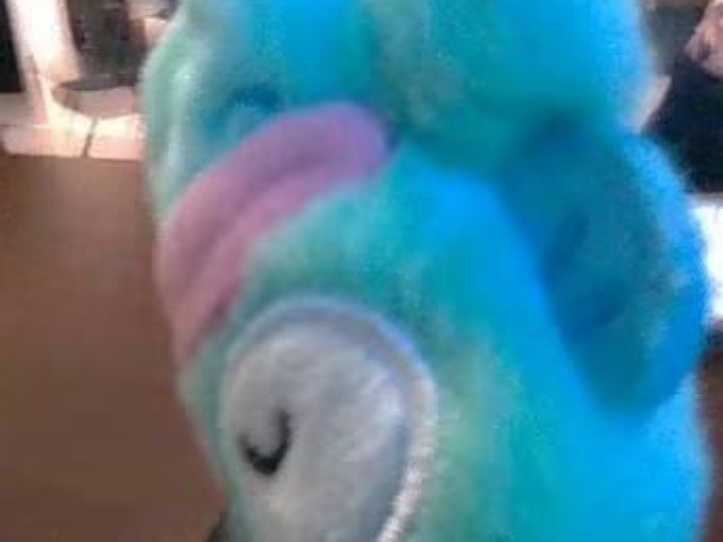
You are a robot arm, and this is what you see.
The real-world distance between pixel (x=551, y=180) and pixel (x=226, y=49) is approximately 29 mm.
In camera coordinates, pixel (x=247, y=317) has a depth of 65 mm.
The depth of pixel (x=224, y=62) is 73 mm.
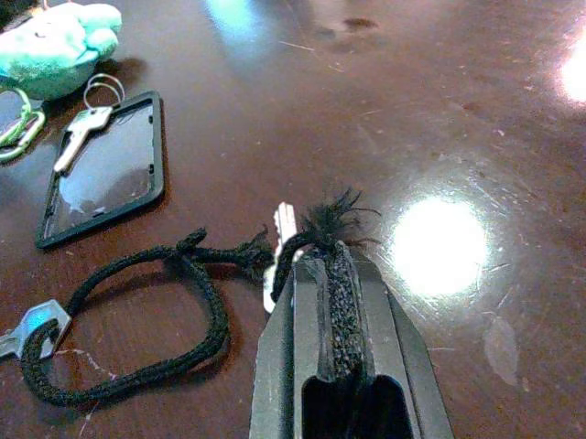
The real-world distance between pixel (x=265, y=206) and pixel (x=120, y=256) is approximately 69 mm.
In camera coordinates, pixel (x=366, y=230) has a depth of 138 mm.
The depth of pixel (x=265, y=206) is 158 mm.
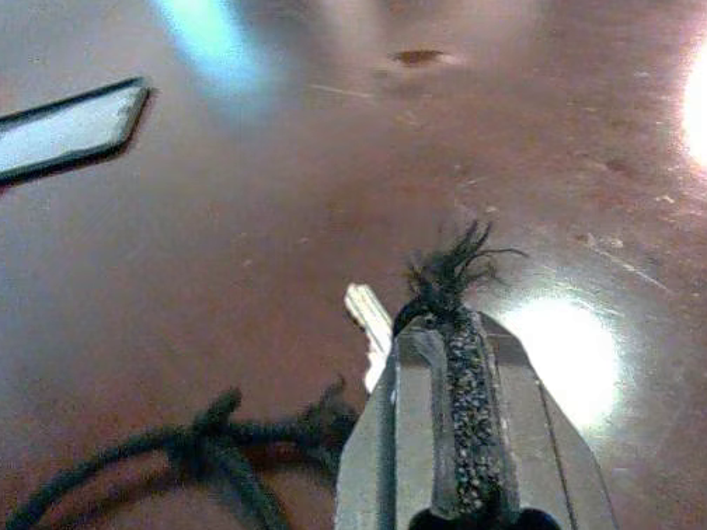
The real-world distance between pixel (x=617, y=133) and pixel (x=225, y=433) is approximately 147 mm.
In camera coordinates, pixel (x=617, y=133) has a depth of 177 mm.
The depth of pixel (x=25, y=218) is 236 mm.
